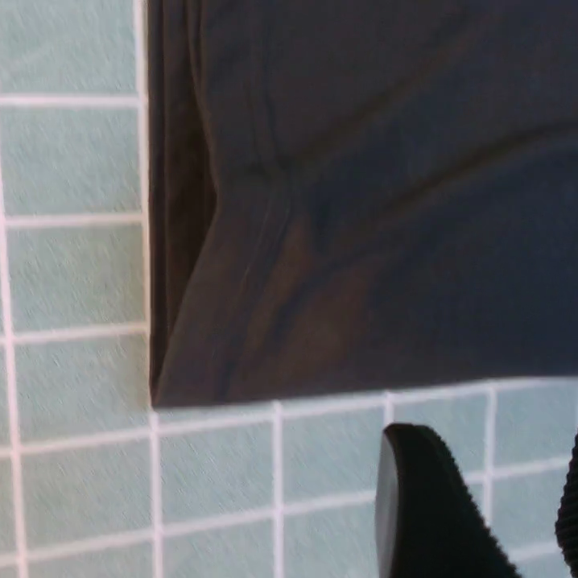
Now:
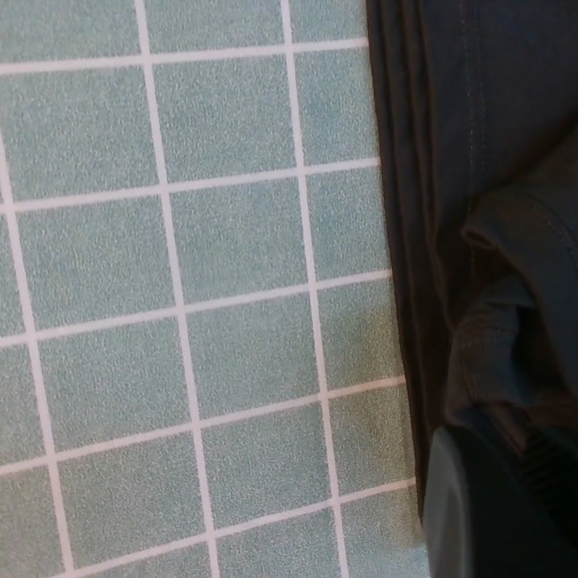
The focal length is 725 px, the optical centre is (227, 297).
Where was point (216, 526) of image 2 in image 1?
[288, 509]
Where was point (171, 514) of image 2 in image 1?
[251, 494]
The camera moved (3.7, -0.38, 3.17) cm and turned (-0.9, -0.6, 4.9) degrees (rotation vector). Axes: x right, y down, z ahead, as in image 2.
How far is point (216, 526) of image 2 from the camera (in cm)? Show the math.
Match in image 1: (288, 509)
Lens distortion: small
With the camera's turn undone = (288, 509) rotated by (0.9, 0.6, -4.9) degrees = (313, 491)
Disparity in x = 313 - 216 = 97 px
Pixels from centre = 313 - 227 = 86 px
Depth = (focal length * move right - pixels from centre * move ahead) / disparity = (725 * 3.7 - 86 * 3.17) / 97 = (2682.5 - 272.62) / 97 = 2409.88 / 97 = 24.8 cm
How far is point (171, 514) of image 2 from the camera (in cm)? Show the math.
Match in image 1: (251, 494)
Lens distortion: small
With the camera's turn undone = (251, 494) rotated by (0.9, 0.6, -4.9) degrees = (275, 479)
Disparity in x = 275 - 171 = 104 px
Pixels from centre = 275 - 227 = 48 px
Depth = (focal length * move right - pixels from centre * move ahead) / disparity = (725 * 3.7 - 48 * 3.17) / 104 = (2682.5 - 152.16) / 104 = 2530.34 / 104 = 24.3 cm
